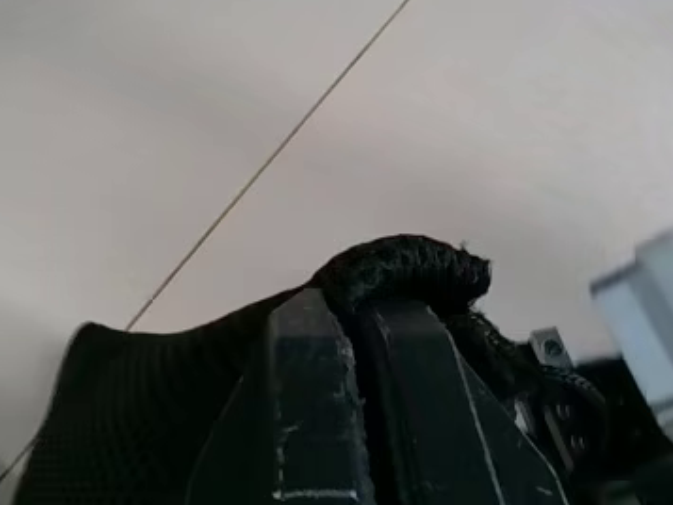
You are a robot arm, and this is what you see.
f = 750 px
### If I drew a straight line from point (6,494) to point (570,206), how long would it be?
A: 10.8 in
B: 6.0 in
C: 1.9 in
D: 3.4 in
A

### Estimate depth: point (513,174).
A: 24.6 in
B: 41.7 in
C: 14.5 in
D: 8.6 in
C

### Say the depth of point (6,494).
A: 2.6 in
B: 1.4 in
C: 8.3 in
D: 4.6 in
C

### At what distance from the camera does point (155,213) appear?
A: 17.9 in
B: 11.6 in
B

